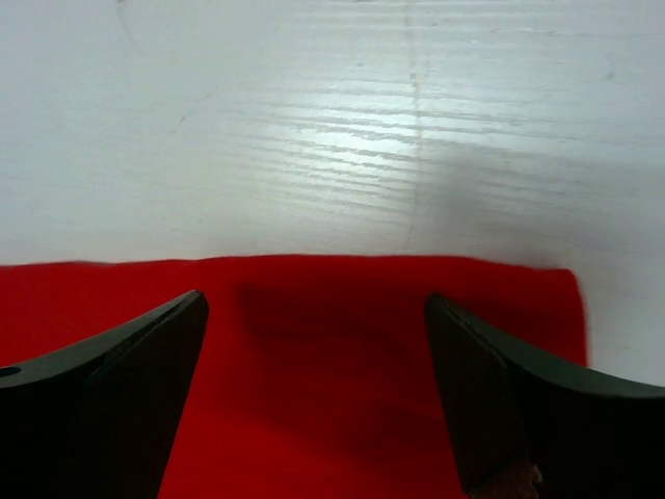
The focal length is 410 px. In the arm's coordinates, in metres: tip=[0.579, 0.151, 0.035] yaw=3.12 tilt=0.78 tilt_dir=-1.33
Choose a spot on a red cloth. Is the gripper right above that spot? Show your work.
Red cloth: at (313, 402)
Spot straight below the gripper: (326, 292)
Gap right in the image ≈ -0.005 m
Gap up in the image ≈ -0.048 m
Image right, in the arm's axes = (cos(yaw), sin(yaw)) = (cos(3.12), sin(3.12)) = (-1.000, 0.022)
Image up, in the arm's axes = (-sin(yaw), cos(yaw)) = (-0.022, -1.000)
Move = gap right · image right + gap up · image up = -0.005 · (-1.000, 0.022) + (-0.048) · (-0.022, -1.000) = (0.006, 0.048) m
Target = tip + move = (0.579, 0.151) + (0.006, 0.048) = (0.585, 0.199) m
Length of the move = √(0.006² + 0.048²) = 0.048 m
Lined up (within 0.02 m)? 0.048 ≥ 0.02, so no
